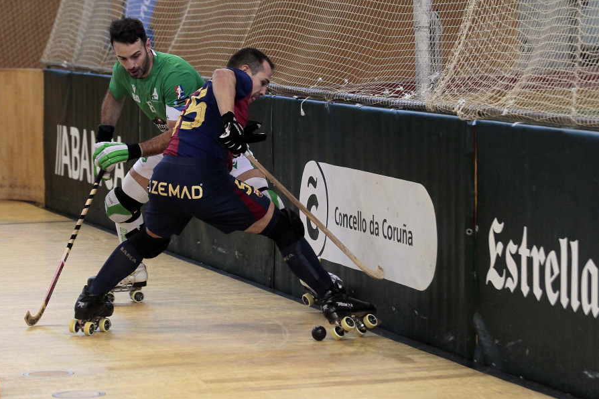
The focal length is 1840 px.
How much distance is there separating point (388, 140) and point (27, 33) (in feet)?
64.0

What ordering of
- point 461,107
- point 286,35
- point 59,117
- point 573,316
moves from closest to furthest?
point 573,316, point 461,107, point 286,35, point 59,117

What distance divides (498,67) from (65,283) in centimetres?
453

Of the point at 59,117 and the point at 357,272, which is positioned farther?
the point at 59,117

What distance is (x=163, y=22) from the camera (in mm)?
20342

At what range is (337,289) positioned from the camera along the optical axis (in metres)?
11.3

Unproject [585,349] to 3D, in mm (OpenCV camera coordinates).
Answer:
(1356, 712, 8696)

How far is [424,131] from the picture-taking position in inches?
434

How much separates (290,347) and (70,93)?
35.7 feet

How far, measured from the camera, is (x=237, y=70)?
10.6m

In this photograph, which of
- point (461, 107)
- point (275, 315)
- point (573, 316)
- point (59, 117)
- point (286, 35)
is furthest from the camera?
point (59, 117)

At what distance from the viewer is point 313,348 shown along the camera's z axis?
35.3ft

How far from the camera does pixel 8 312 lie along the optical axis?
12414mm

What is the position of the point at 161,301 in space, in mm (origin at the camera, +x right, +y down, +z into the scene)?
(-996, 735, 13219)

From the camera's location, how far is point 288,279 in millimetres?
13789

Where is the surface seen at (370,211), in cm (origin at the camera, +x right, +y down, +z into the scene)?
(46, 8, 1192)

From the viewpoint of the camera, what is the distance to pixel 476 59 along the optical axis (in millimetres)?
11547

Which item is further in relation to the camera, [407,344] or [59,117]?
[59,117]

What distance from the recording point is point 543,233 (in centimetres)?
922

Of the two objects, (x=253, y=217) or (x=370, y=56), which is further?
(x=370, y=56)

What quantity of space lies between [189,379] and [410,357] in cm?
158

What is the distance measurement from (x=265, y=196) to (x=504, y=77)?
1.61 metres

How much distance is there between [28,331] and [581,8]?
3.96 meters
